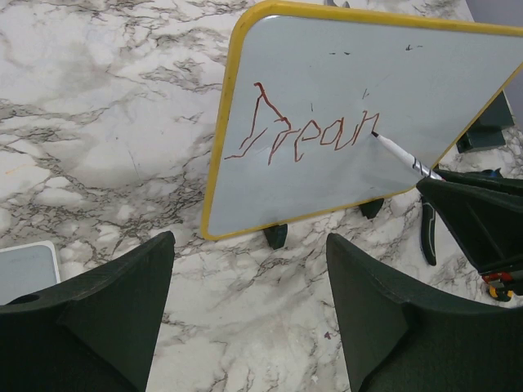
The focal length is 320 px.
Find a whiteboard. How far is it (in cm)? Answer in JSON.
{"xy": [313, 81], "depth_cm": 20.4}
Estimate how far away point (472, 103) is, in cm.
31.4
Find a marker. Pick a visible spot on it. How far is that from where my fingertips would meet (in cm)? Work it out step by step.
Where the fingertips would meet: at (249, 240), depth ~ 14.9 cm
Marker: at (409, 159), depth ~ 26.5 cm
Forward = object depth - fingertip depth = 26.5 - 14.9 = 11.6 cm
Right of the fingertips ~ 12.8 cm
Down from the fingertips ~ -5.2 cm
Total distance = sqrt(forward**2 + right**2 + down**2) = sqrt(11.6**2 + 12.8**2 + (-5.2)**2) = 18.0 cm
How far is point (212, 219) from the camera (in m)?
0.28
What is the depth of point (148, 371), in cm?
11.8
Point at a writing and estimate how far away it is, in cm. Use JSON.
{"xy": [311, 132], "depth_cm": 24.3}
